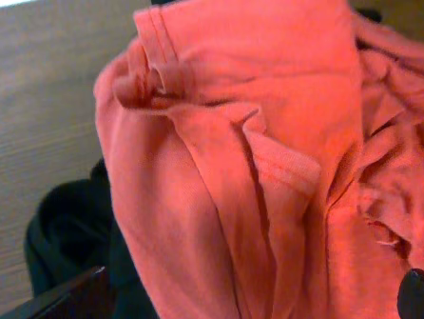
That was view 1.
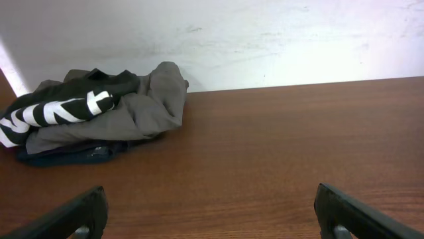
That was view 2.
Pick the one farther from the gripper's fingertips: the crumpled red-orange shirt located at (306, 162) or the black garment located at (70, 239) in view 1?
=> the black garment
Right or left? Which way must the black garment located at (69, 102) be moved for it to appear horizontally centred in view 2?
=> right
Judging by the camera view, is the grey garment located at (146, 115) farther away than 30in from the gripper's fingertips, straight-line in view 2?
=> no
